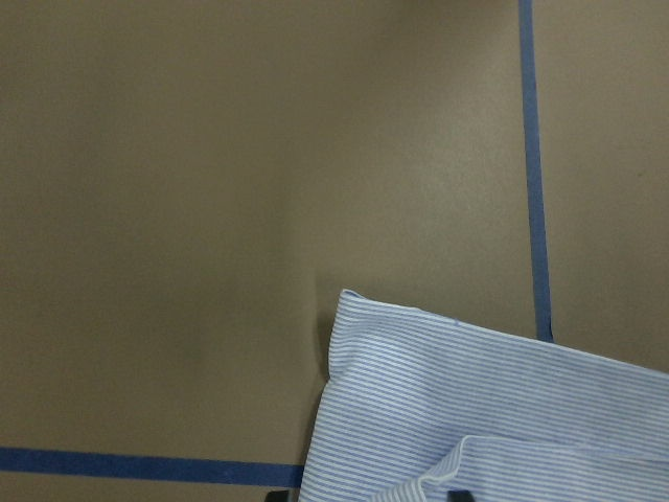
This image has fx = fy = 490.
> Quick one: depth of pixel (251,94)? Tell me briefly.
Roughly 28 centimeters.
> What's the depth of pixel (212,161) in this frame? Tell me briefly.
26 centimeters, roughly.
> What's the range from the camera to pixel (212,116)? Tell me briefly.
The camera is 27 centimeters from pixel (212,116).
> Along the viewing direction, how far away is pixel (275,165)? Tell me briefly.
I'd say 27 centimeters.
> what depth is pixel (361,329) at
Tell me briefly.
The camera is 25 centimeters from pixel (361,329).
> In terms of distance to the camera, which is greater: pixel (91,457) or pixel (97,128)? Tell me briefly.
Probably pixel (97,128).
